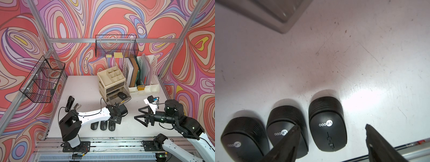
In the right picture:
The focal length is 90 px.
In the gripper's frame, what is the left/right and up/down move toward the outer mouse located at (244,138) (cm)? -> left 14.0 cm, then down 5.6 cm
